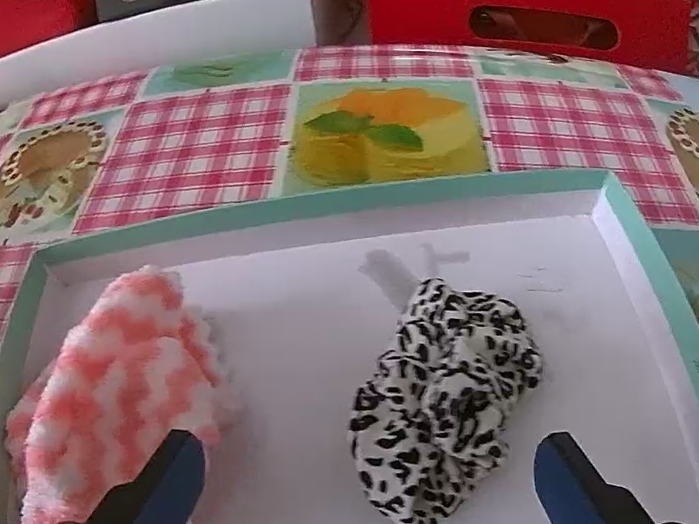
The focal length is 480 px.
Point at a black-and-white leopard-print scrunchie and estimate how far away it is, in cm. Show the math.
Pixel: (428, 420)
Edges: (377, 369), (503, 440)
Size in the image = √((503 − 377)² + (440 − 369)²) = 145 px
True size ≈ 4.7 cm
Depth = focal length × true size / size in the image = 480 × 4.7 / 145 = 15.6 cm
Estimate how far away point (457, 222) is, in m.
0.225
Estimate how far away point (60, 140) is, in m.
0.296
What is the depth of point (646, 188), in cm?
24.2
